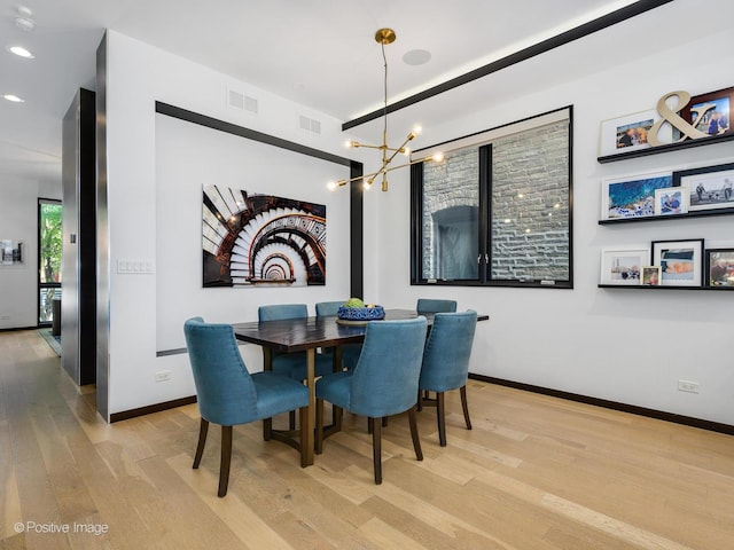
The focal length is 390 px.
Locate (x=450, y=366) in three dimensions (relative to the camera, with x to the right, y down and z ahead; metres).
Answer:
(0.56, 0.61, 2.60)

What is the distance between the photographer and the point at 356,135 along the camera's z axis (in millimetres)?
5020

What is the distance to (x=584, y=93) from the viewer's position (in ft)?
11.6

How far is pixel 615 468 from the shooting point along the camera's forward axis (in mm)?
2311

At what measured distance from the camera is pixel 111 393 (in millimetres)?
2992

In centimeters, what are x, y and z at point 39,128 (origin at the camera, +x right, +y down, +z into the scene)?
(-426, -190, 502)

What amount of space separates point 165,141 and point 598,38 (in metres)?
3.68

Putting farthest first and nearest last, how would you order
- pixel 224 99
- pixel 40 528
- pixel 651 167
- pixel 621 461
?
pixel 224 99 > pixel 651 167 > pixel 621 461 > pixel 40 528

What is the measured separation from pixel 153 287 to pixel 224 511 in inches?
78.8

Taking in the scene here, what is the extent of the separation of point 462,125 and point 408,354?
10.7 ft

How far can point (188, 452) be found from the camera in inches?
97.6

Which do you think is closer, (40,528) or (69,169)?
(40,528)

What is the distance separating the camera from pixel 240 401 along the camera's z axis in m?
2.00

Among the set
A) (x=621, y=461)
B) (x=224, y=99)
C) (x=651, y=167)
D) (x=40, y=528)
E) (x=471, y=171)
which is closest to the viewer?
(x=40, y=528)

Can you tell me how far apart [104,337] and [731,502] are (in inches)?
162

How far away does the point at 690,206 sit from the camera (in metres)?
2.92

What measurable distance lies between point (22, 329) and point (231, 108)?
686 cm

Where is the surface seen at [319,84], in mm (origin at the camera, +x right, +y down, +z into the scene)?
(-482, -1935, 3912)

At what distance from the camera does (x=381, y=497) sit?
1977 mm

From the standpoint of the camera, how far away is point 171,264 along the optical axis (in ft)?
11.7

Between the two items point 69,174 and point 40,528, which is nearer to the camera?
point 40,528

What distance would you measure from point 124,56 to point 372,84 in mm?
2163

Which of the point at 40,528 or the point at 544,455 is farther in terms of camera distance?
the point at 544,455
